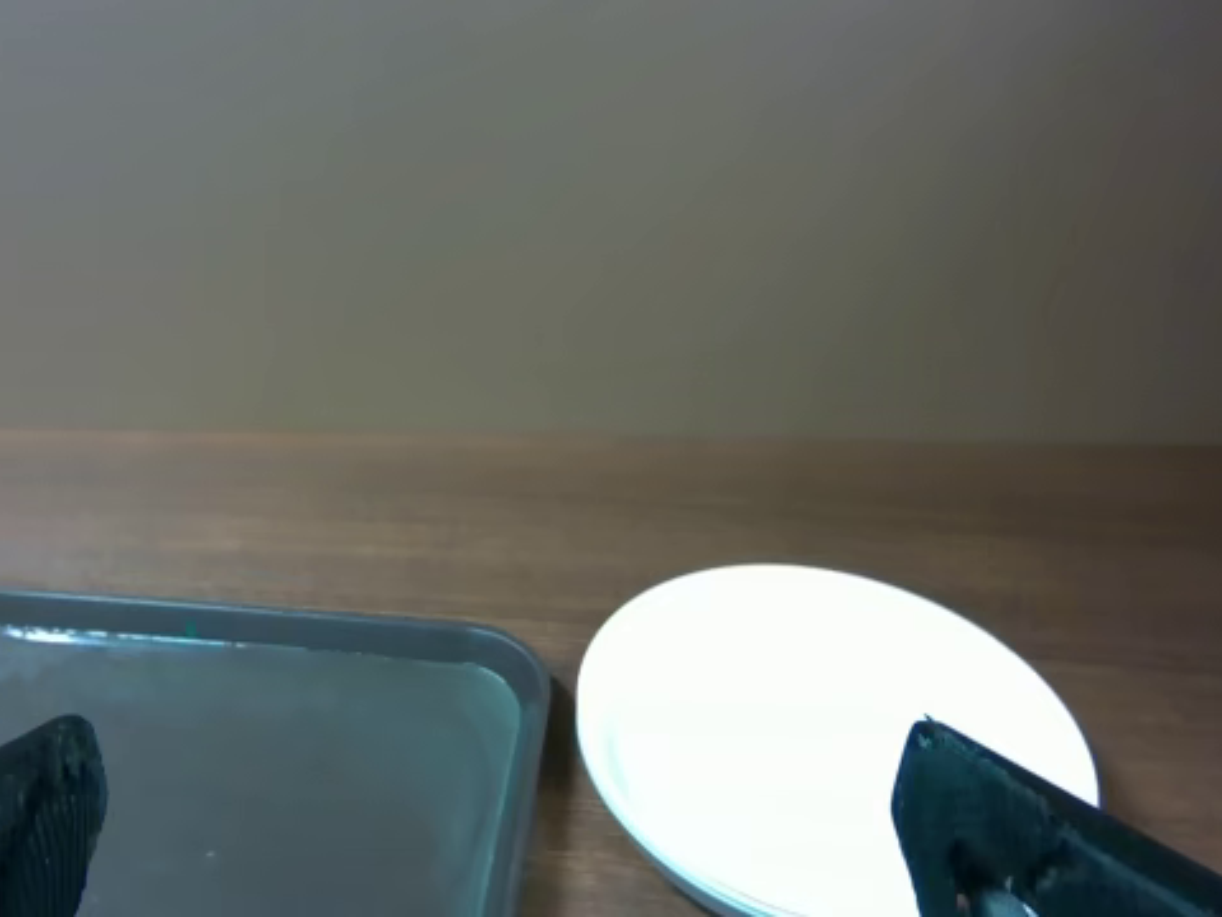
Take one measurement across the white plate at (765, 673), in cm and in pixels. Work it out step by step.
Actual span ≈ 18.8 cm
Edge pixels: (579, 741), (1083, 741)
Span in pixels = 1083 − 579 = 504 px
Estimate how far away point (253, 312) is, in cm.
62.8
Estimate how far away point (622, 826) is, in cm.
31.2
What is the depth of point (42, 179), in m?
0.603
